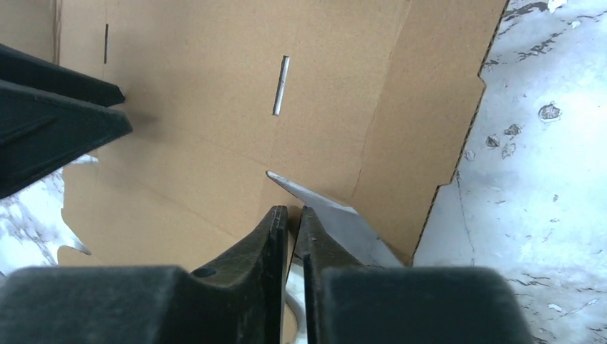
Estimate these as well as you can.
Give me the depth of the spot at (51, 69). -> 0.204 m
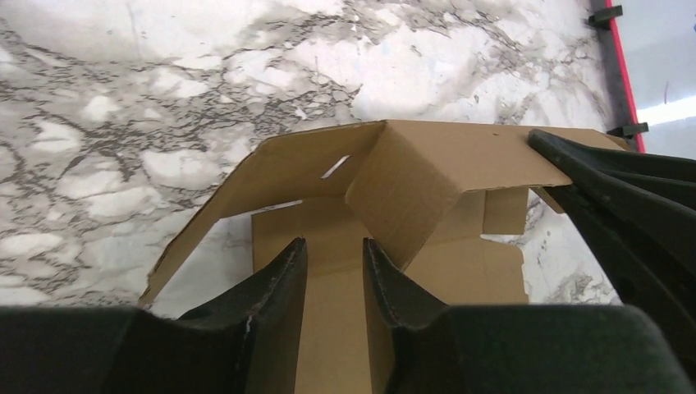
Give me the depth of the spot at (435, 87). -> 0.308 m
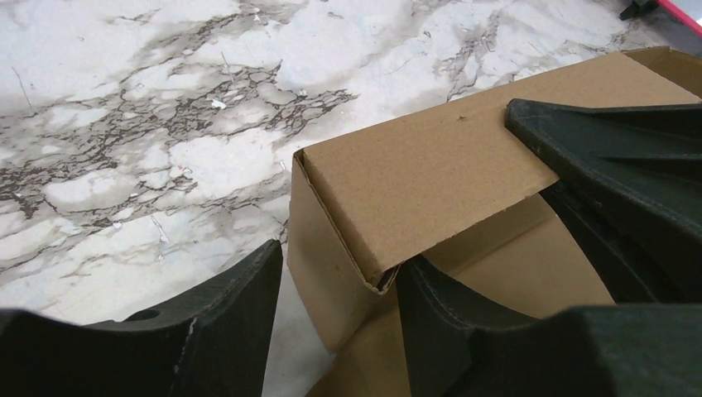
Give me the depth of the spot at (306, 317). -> 0.177 m
